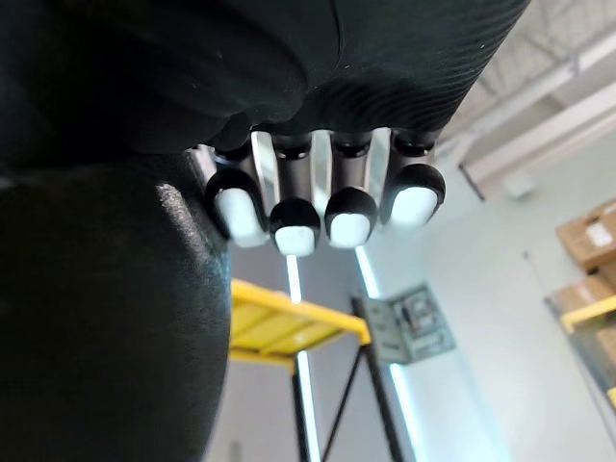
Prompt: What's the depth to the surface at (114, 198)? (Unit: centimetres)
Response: approx. 5.3 cm

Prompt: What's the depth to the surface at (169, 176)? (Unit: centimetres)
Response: approx. 6.4 cm

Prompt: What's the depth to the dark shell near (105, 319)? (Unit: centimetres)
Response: approx. 5.3 cm

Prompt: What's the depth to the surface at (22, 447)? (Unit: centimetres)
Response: approx. 4.7 cm

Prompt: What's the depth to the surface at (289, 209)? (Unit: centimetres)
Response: approx. 11.2 cm

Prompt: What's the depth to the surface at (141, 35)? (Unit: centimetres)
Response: approx. 4.3 cm

